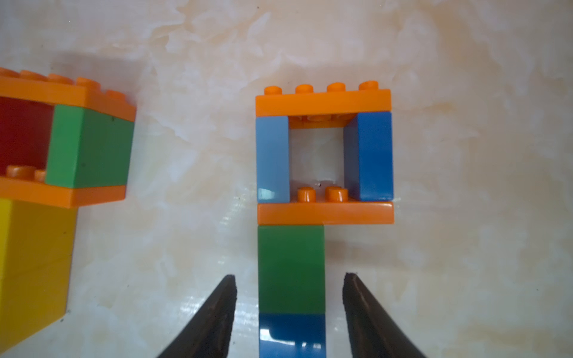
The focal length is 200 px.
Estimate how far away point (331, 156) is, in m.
0.125
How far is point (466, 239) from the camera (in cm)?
12.1
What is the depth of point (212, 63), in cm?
12.9
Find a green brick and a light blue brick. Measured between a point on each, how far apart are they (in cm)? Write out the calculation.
Green brick: at (291, 246), depth ≈ 9.4 cm
Light blue brick: at (273, 170), depth ≈ 9.6 cm
Offset across the image ≈ 3.4 cm
Depth offset = 9.6 − 9.4 = 0.2 cm
Distance = √(offset across the image² + depth offset²) = √(3.4² + 0.2²) = 3.4 cm
